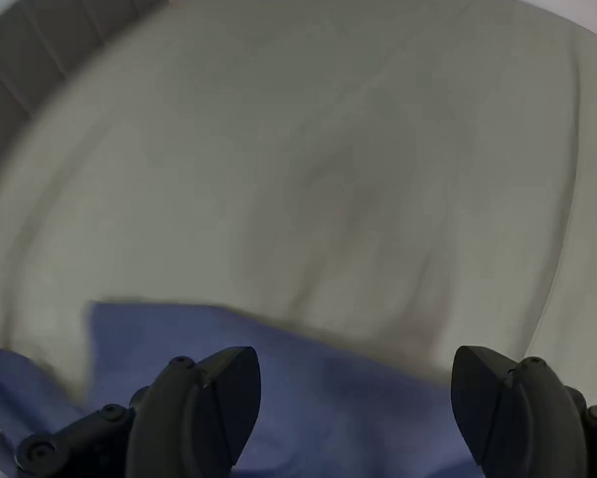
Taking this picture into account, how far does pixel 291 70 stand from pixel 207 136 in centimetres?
10.9

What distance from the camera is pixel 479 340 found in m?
0.129

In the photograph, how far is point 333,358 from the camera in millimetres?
143

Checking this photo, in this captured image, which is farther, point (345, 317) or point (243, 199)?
point (243, 199)

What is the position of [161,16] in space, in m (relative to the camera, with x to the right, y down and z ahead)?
(-0.350, -0.502, 0.480)

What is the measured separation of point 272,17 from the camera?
0.333m

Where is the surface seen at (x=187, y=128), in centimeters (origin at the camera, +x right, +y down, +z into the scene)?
(-10.9, -10.2, 24.6)

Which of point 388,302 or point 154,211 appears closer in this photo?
point 388,302

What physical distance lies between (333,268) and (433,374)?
0.275 ft

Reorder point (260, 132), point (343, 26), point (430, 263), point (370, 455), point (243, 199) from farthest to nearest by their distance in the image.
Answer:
point (343, 26)
point (260, 132)
point (243, 199)
point (430, 263)
point (370, 455)

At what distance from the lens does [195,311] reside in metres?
0.169

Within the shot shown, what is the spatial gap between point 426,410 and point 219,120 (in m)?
0.272

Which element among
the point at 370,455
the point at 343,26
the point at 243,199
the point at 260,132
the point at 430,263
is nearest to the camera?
the point at 370,455

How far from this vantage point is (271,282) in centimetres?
16.8

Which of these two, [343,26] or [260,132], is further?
[343,26]

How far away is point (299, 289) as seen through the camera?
163 millimetres

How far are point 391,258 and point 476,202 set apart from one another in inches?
2.92

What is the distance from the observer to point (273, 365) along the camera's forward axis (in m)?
0.148

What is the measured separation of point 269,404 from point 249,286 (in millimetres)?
70

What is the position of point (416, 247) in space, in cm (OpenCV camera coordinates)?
(7.1, 0.5, 15.9)

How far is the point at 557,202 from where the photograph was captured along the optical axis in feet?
0.484

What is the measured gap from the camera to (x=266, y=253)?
0.579ft

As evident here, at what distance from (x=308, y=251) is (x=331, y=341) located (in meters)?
0.056
